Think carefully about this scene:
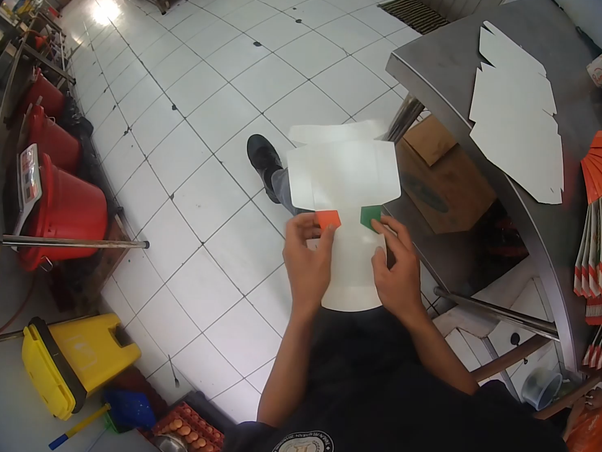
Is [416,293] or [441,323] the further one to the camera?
[441,323]

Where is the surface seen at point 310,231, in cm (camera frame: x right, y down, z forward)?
(1.6, 0.9, 40.7)

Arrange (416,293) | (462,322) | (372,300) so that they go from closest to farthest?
(416,293) → (372,300) → (462,322)

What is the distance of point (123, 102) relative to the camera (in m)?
1.210

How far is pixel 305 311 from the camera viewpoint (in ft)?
1.107

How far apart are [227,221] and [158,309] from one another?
0.602 meters

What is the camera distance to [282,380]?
334 mm

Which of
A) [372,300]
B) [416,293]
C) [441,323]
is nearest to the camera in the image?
[416,293]

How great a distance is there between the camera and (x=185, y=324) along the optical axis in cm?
106.0

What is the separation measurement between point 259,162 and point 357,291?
0.634 m

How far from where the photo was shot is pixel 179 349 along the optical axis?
1.051 metres

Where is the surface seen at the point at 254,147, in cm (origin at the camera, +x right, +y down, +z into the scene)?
(-17.1, -29.1, 88.2)

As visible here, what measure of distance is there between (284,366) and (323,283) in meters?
0.145

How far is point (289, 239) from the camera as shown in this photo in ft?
1.191

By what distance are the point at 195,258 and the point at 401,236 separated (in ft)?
3.166

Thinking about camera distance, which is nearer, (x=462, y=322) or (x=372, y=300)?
(x=372, y=300)

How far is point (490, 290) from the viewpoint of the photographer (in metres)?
0.733

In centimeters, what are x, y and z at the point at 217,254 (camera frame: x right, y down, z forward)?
(-36.7, 12.6, 105.1)

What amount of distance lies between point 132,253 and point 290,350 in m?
1.162

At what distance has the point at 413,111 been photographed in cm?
37.6

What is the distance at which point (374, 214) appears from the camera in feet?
1.246

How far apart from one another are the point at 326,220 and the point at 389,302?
0.521 feet

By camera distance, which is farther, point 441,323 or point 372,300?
point 441,323
